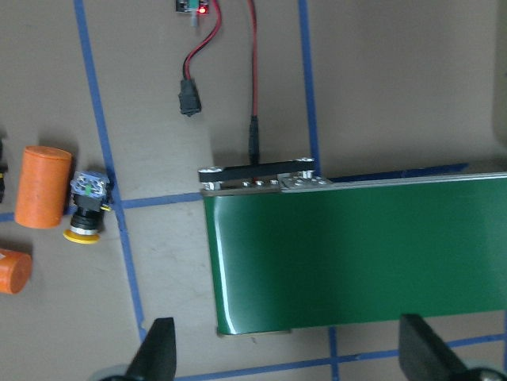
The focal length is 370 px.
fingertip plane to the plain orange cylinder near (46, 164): 23 centimeters
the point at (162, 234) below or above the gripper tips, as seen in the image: Above
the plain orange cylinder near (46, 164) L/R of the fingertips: Left
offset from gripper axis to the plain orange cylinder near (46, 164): Left 23 centimeters, then up 6 centimeters
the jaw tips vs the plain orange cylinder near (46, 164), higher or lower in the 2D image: Lower
